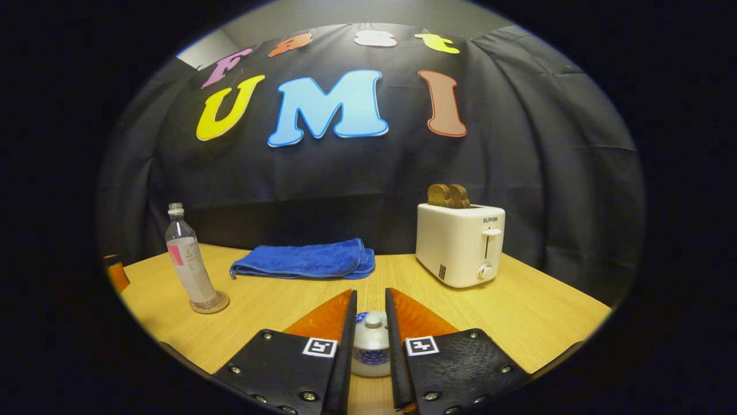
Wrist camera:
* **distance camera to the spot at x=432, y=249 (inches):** 14.7
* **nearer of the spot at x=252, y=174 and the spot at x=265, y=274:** spot at x=265, y=274
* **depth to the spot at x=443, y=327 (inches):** 2.9
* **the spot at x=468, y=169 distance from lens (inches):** 20.2
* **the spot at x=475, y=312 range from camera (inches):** 8.5
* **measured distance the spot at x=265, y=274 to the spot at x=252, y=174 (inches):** 13.0
